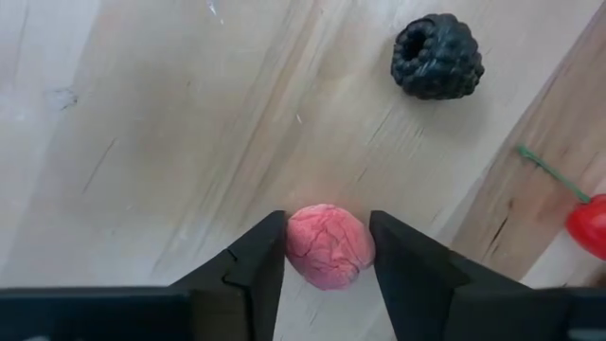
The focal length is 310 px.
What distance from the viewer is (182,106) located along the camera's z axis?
0.10m

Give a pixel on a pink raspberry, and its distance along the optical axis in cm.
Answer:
(328, 246), 9.1 cm

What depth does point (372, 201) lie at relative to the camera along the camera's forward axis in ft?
0.36

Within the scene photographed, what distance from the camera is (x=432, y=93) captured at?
0.09 meters

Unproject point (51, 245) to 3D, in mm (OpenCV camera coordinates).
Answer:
(-89, 25, 106)

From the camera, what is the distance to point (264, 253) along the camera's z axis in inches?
2.82

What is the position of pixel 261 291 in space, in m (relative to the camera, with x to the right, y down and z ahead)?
(-0.010, 0.026, 0.067)

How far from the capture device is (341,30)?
0.09m

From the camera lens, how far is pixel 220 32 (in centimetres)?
9.1

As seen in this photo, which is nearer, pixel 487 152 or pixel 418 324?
pixel 418 324

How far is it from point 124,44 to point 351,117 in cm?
7.2

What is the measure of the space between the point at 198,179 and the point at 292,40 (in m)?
0.05

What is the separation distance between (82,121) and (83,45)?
2.3 centimetres

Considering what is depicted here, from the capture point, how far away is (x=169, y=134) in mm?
98

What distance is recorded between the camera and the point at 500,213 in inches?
4.41

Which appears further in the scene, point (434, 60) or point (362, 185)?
point (362, 185)

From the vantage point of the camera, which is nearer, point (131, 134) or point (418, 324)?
point (418, 324)

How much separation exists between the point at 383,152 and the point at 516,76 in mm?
50
